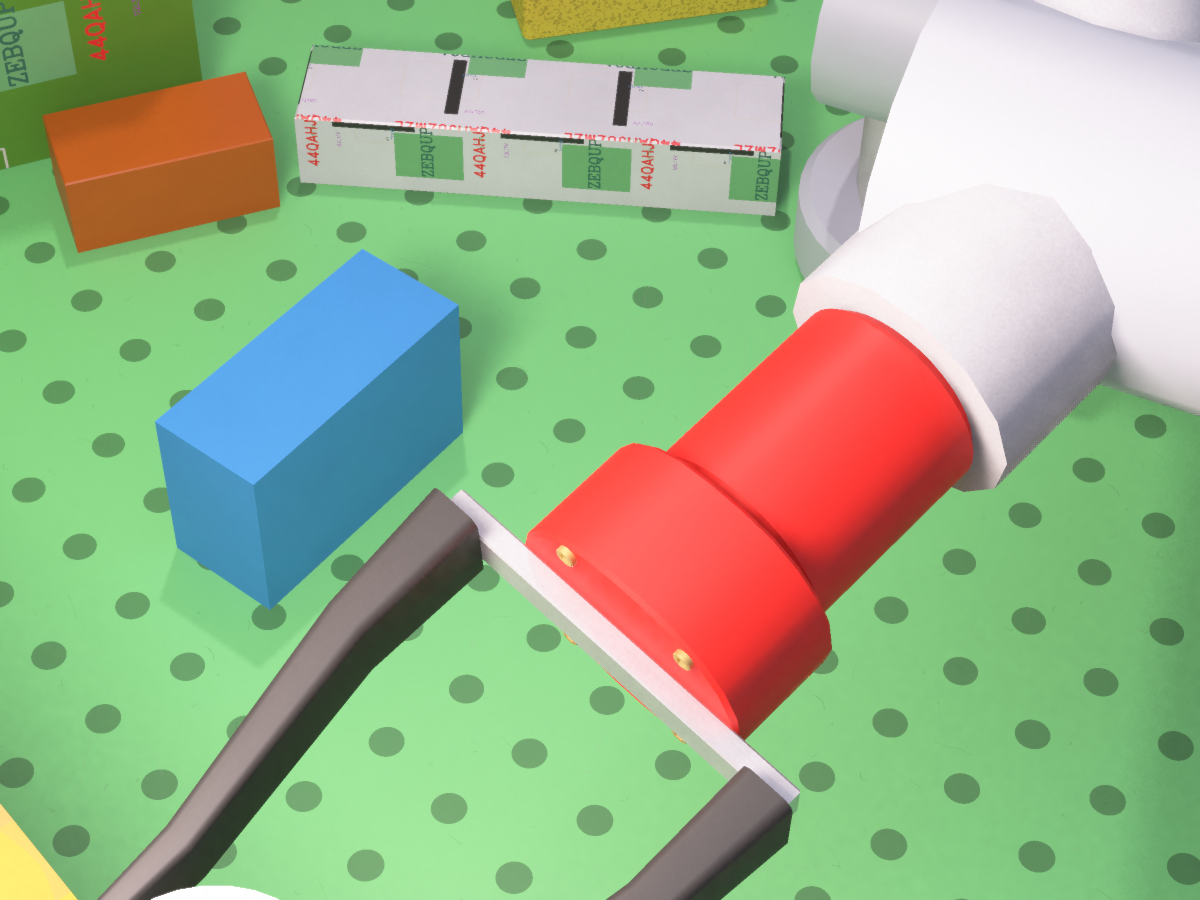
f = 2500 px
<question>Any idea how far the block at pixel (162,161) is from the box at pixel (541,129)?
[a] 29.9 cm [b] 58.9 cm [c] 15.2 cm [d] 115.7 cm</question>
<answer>[c] 15.2 cm</answer>
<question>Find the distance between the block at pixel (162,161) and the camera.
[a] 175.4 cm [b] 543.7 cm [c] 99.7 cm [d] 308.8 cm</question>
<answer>[c] 99.7 cm</answer>
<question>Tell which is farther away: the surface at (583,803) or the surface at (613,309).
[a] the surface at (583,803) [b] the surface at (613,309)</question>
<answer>[b] the surface at (613,309)</answer>
